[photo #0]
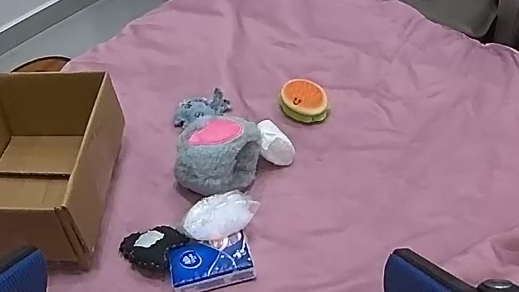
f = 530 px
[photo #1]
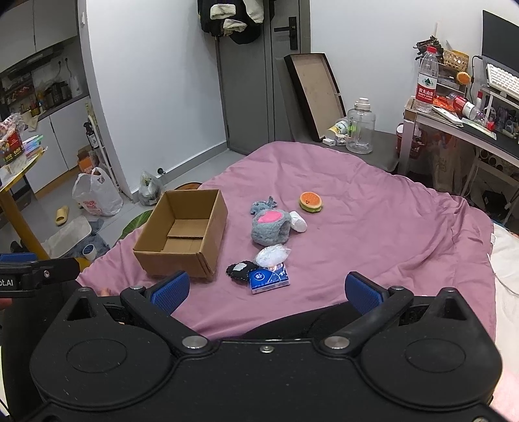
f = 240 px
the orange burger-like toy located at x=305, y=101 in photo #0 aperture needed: 6.2 cm
